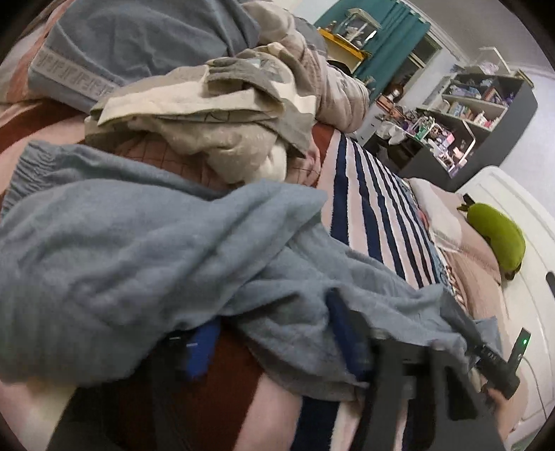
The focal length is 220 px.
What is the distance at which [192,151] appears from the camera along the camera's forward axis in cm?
12.8

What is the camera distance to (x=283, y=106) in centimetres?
14.4

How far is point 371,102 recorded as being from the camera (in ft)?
7.05

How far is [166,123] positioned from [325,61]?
2.231 feet

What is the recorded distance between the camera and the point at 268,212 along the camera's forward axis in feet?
0.37

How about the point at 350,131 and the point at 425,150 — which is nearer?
the point at 350,131

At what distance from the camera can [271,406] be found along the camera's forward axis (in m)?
0.09

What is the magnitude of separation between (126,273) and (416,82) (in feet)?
10.49

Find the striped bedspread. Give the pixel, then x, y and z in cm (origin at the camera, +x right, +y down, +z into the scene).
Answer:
[369,209], at (18.5, -3.3, 40.9)

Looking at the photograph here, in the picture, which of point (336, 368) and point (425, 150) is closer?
point (336, 368)

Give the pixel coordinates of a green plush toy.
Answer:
(496, 237)

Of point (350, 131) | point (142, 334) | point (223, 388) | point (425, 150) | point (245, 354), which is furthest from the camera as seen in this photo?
point (425, 150)

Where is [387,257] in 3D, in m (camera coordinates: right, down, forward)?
(0.176, 0.050, 0.311)

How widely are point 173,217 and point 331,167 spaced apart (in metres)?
0.42

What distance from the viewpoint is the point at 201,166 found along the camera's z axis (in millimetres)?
149

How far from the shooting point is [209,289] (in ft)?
0.28

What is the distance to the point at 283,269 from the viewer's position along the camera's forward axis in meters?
0.11

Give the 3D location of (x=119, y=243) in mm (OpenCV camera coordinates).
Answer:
(-58, 6, 64)

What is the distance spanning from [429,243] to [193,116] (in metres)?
0.71

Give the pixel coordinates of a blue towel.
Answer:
(136, 39)
